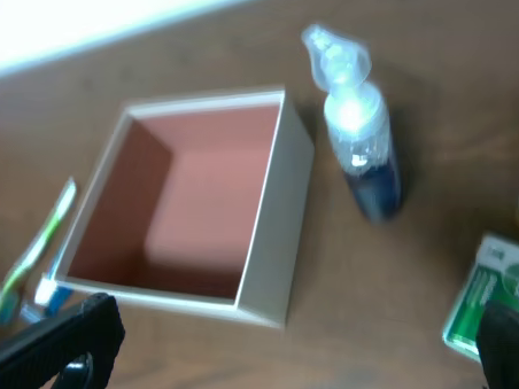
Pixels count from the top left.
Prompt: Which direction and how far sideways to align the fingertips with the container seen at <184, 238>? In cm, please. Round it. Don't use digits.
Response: Left twelve centimetres.

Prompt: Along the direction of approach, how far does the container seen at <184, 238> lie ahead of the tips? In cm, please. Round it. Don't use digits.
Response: Twenty-seven centimetres.

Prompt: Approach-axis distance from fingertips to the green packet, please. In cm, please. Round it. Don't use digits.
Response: Fourteen centimetres.

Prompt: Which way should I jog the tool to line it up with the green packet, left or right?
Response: Right.

